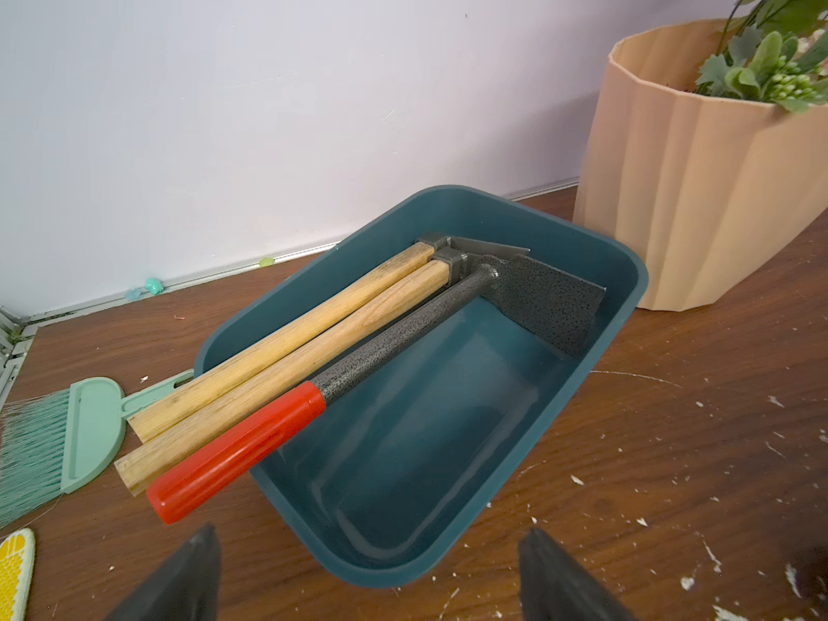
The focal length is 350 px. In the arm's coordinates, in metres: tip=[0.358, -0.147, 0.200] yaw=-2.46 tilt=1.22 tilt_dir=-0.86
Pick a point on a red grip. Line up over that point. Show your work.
Red grip: pixel (190, 484)
Going straight down, the gripper lands at: (382, 599)
Gap right in the picture ~ -0.105 m
Gap up in the picture ~ 0.049 m
Picture right, in the arm's axes = (cos(yaw), sin(yaw)) = (cos(-2.46), sin(-2.46)) = (-0.777, -0.630)
Picture up, in the arm's axes = (-sin(yaw), cos(yaw)) = (0.630, -0.777)
Move = gap right * picture right + gap up * picture up = -0.105 * (-0.777, -0.630) + 0.049 * (0.630, -0.777) = (0.112, 0.028) m
Goal = tip + move = (0.358, -0.147) + (0.112, 0.028) = (0.470, -0.119) m
Distance to move = sqrt(0.112**2 + 0.028**2) = 0.115 m
Already lined up (within 0.02 m)? 0.115 >= 0.02, so no
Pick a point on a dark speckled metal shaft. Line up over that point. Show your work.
Dark speckled metal shaft: pixel (335, 382)
Going straight down, the gripper lands at: (382, 599)
Gap right in the picture ~ -0.029 m
Gap up in the picture ~ 0.119 m
Picture right, in the arm's axes = (cos(yaw), sin(yaw)) = (cos(-2.46), sin(-2.46)) = (-0.777, -0.630)
Picture up, in the arm's axes = (-sin(yaw), cos(yaw)) = (0.630, -0.777)
Move = gap right * picture right + gap up * picture up = -0.029 * (-0.777, -0.630) + 0.119 * (0.630, -0.777) = (0.098, -0.074) m
Goal = tip + move = (0.358, -0.147) + (0.098, -0.074) = (0.456, -0.221) m
Distance to move = sqrt(0.098**2 + (-0.074)**2) = 0.123 m
Already lined up (within 0.02 m)? 0.123 >= 0.02, so no
